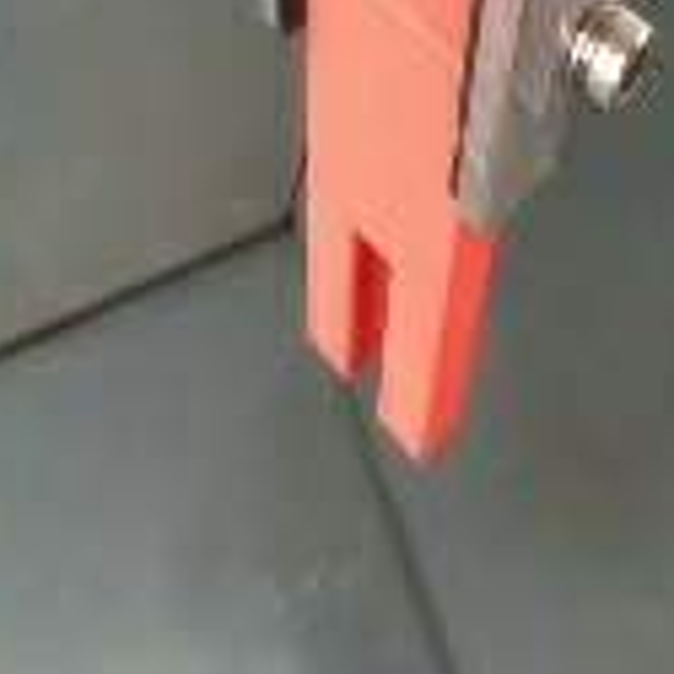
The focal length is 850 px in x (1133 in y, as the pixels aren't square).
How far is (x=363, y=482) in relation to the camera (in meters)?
0.359

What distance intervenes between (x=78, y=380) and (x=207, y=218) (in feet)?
0.267

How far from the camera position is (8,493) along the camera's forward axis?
36.5 cm

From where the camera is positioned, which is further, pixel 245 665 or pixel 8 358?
pixel 8 358

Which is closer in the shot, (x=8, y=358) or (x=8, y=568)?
(x=8, y=568)

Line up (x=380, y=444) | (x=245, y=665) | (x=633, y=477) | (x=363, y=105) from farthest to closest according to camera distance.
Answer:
1. (x=380, y=444)
2. (x=245, y=665)
3. (x=633, y=477)
4. (x=363, y=105)

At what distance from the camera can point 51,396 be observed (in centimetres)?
38.4

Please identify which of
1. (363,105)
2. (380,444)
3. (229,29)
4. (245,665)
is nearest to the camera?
(363,105)

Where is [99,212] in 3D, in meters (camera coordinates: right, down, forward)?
(-0.110, -0.043, 0.389)

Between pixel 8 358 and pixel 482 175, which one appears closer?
pixel 482 175

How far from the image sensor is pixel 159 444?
0.372 metres

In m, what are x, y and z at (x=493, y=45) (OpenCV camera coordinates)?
(0.021, -0.029, 0.110)

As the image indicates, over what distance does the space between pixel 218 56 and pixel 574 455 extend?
0.211 m

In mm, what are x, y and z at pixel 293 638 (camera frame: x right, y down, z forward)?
(-17, 87, 333)

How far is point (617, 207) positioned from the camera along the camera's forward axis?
0.288 m

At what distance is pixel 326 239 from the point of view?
0.629ft

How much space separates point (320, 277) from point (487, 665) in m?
0.152

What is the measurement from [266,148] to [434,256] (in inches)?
9.88

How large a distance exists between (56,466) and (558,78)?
306 mm

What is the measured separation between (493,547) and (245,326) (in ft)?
0.474

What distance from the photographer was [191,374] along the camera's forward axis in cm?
38.5

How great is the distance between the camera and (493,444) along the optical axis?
0.313 metres

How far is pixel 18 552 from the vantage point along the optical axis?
1.161 ft
